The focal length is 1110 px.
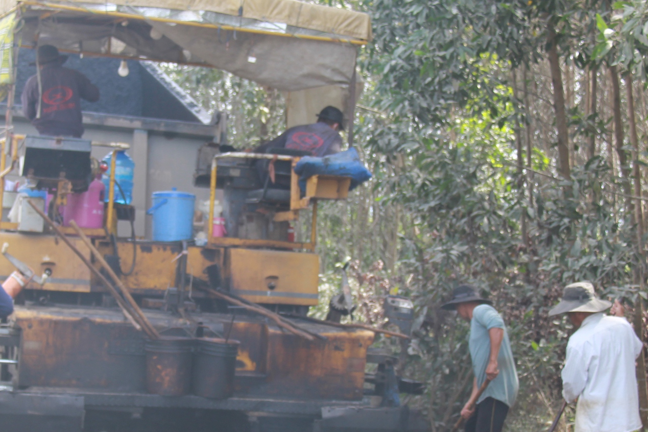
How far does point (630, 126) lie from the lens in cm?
946

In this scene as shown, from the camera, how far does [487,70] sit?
928 centimetres

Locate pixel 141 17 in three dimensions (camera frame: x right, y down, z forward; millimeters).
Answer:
(-1164, -1263, 7097)

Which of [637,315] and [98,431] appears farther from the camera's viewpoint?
[637,315]

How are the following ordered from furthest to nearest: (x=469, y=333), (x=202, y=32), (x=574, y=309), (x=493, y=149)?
(x=493, y=149) → (x=469, y=333) → (x=202, y=32) → (x=574, y=309)

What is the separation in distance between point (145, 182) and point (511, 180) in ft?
10.9

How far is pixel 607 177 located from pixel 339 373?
2.89 metres

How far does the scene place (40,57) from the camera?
774 cm

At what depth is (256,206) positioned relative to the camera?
26.2 feet

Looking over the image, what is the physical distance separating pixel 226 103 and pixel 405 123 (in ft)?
19.4

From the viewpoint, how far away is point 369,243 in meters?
16.4

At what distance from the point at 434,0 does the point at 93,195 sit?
2925 mm

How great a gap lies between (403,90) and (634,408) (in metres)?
3.55

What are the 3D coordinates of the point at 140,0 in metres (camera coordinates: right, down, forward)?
(-1.16, -1.36, 7.06)

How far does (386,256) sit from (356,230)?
114cm

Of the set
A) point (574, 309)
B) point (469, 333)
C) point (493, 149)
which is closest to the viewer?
point (574, 309)

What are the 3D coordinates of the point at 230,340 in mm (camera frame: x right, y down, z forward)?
(-602, 800, 7093)

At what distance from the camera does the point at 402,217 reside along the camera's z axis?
594 inches

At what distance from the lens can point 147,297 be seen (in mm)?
7626

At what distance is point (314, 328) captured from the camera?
7510mm

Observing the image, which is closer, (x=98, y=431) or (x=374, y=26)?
(x=98, y=431)

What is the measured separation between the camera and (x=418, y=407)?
880 centimetres
